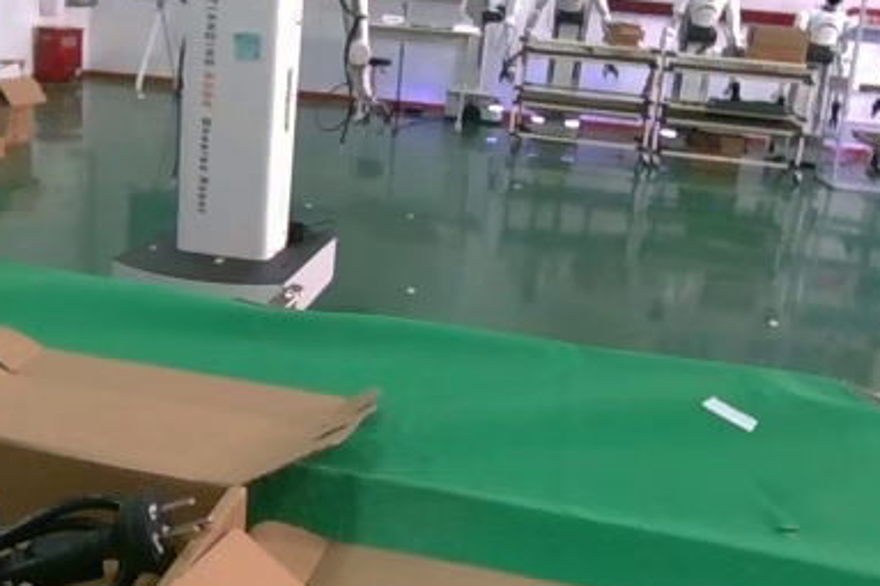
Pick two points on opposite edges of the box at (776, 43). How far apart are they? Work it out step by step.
Real size ~ 35.7 cm
Opposite edges: (749, 40), (808, 48)
Apparent size = sqrt((808 - 749)**2 + (48 - 40)**2) = 60 px
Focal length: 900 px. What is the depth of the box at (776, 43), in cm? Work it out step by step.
Distance = focal length * real size / apparent size = 900 * 35.7 / 60 = 535.5 cm
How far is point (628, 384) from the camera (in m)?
0.70
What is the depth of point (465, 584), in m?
0.46
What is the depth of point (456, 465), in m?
0.56
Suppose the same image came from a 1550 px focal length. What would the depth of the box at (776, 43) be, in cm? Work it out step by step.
Distance = focal length * real size / apparent size = 1550 * 35.7 / 60 = 922.3 cm
